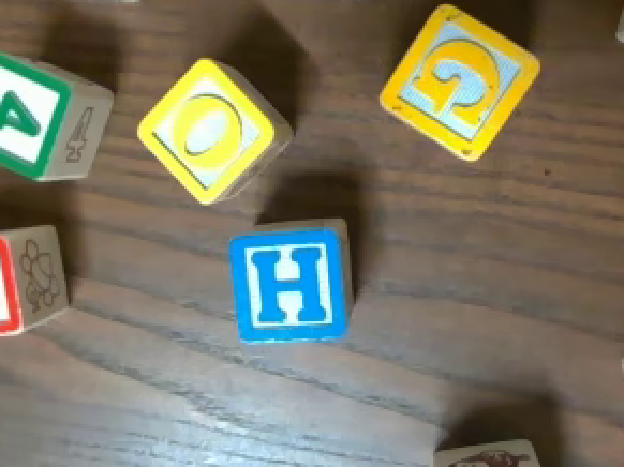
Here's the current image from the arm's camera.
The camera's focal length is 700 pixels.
I'd like to know the width of the yellow cube at (466, 73). (in centimetres) Digits only.
3.0
Checking: how far is the yellow cube at (466, 73) from my camera right now, in centimetres? Digits only.
17.5
